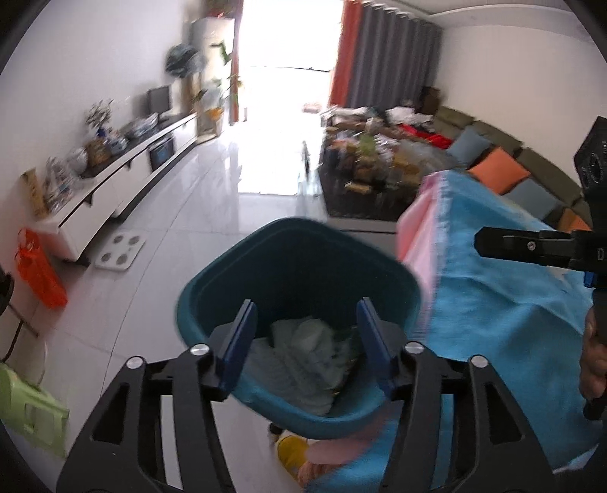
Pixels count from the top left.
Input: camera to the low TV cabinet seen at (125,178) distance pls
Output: roughly 123.4 cm
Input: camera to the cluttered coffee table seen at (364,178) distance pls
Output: roughly 100.0 cm
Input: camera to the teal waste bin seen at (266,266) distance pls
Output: roughly 26.7 cm
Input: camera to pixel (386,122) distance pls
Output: roughly 247.7 cm
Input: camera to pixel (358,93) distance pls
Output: roughly 301.1 cm
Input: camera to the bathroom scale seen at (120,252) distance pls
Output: roughly 106.3 cm
